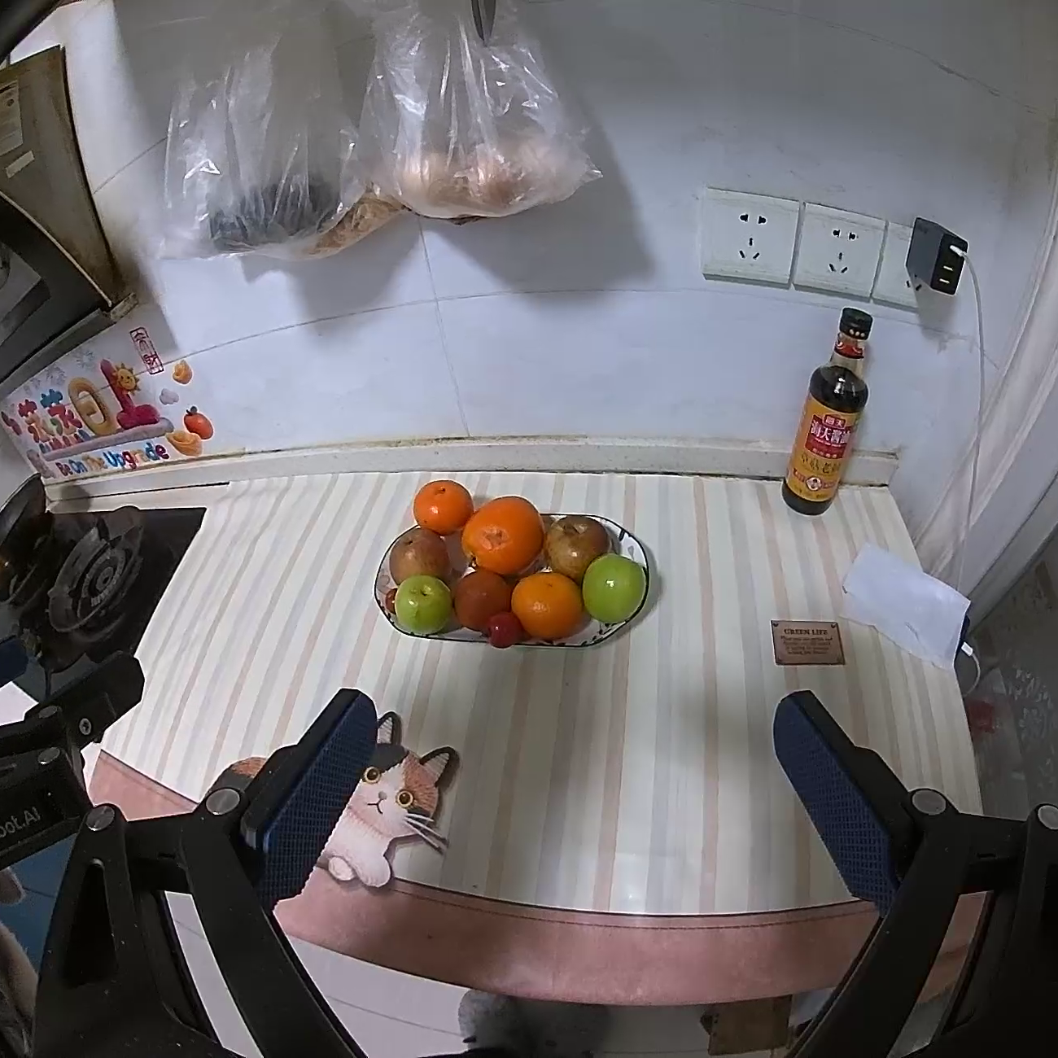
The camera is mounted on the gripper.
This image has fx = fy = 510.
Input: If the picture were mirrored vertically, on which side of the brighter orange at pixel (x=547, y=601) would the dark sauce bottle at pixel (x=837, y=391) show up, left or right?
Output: Right
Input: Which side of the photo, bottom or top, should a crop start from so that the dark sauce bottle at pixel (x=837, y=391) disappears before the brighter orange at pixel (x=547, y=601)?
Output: Top
